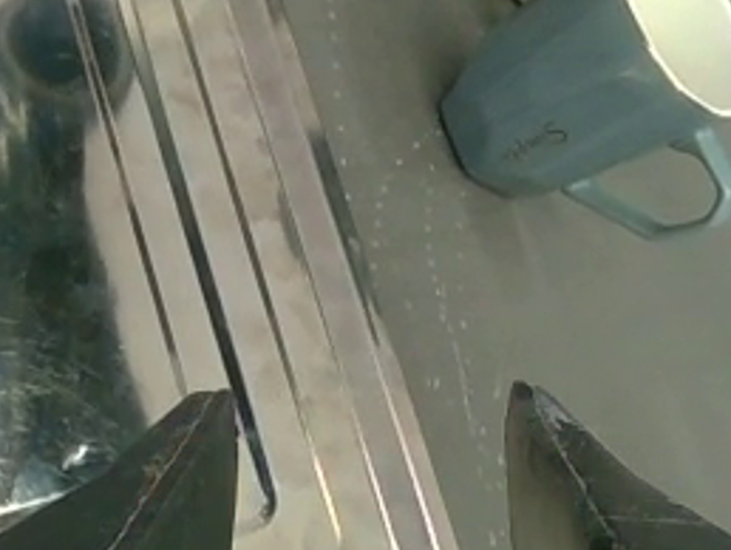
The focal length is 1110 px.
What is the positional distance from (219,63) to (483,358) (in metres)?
0.158

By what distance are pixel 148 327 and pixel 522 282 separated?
19.2 cm

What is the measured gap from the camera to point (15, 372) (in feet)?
1.054

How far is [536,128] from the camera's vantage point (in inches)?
17.57

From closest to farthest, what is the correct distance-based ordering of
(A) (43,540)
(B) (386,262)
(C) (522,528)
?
(A) (43,540) → (C) (522,528) → (B) (386,262)

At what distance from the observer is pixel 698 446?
0.532m

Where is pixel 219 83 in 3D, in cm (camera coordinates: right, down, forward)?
(-5.4, -7.1, 41.1)

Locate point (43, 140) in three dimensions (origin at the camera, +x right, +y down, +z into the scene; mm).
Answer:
(-103, -43, 355)

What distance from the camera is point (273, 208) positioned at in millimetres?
406

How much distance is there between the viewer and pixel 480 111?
46.6 centimetres

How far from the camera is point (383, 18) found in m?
0.491

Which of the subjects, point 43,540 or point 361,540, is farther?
point 361,540

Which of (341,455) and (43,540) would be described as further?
(341,455)

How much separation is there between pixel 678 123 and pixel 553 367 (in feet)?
0.400

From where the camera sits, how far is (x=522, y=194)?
1.597 feet

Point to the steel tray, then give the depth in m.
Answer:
[290,301], 0.397 m

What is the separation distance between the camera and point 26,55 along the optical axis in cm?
36.2

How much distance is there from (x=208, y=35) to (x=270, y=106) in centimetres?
3.5
